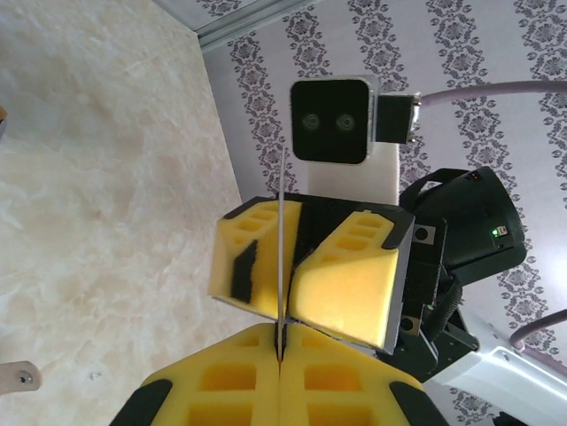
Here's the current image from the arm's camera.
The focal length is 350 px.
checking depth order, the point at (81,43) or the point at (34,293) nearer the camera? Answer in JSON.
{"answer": "point at (34,293)"}
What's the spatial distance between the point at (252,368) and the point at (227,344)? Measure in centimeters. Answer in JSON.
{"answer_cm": 1.1}
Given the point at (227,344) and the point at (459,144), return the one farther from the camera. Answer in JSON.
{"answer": "point at (459,144)"}
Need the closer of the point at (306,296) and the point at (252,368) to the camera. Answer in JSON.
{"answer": "point at (252,368)"}
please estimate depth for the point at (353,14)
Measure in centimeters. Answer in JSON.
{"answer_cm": 69.3}
